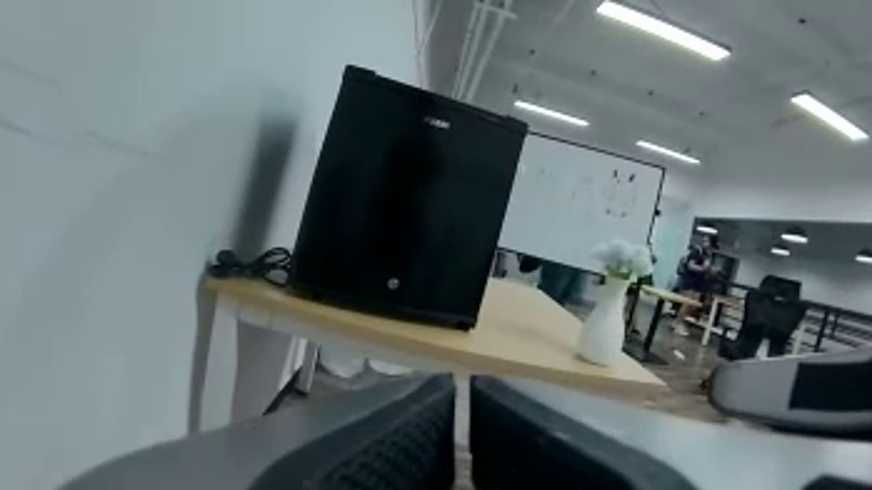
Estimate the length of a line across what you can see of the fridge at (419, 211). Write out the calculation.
Physical size ≈ 41.9 cm
Endpoints: (314, 176), (499, 238)
Apparent size = sqrt((499 - 314)^2 + (238 - 176)^2) = 195 px
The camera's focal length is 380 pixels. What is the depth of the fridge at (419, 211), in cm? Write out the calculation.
Depth = focal length * physical size / apparent size = 380 * 41.9 / 195 = 81.7 cm
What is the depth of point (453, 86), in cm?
522.4
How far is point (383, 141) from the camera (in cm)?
76.3
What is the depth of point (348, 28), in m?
1.231
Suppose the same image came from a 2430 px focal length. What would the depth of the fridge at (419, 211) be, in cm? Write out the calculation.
Depth = focal length * physical size / apparent size = 2430 * 41.9 / 195 = 522.1 cm
